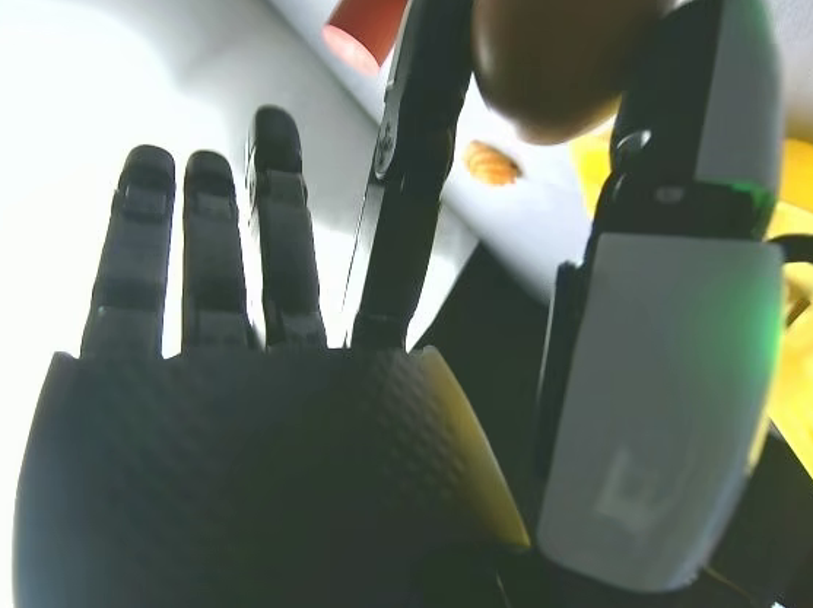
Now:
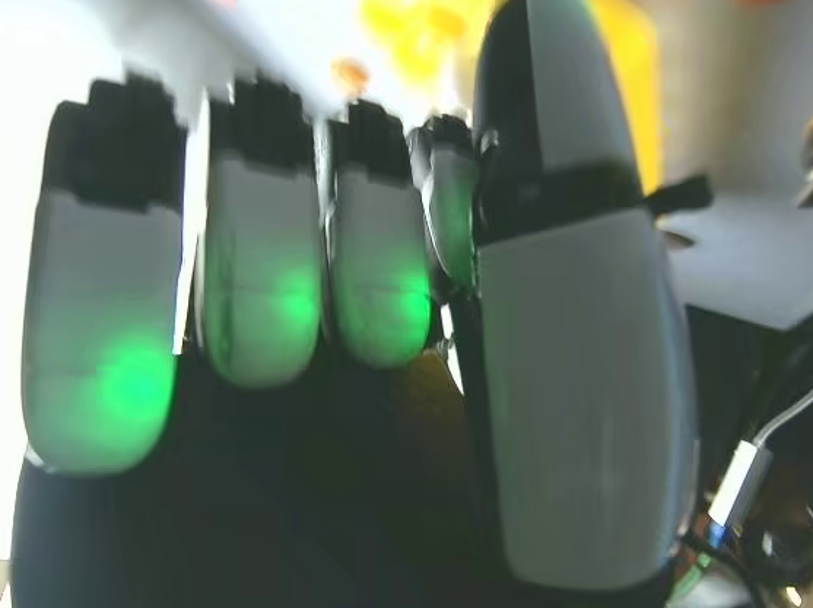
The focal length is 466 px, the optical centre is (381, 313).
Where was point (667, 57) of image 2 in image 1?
out of view
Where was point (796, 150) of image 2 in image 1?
out of view
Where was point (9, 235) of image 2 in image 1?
out of view
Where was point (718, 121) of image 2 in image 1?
out of view
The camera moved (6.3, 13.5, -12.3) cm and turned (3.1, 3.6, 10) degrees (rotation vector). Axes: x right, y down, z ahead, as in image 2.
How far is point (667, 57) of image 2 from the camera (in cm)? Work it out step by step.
In image 1: out of view, so can't triangulate
Depth by eye ~ 27.2 cm
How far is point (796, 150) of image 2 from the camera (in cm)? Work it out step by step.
In image 1: out of view, so can't triangulate
Depth by eye ~ 31.0 cm
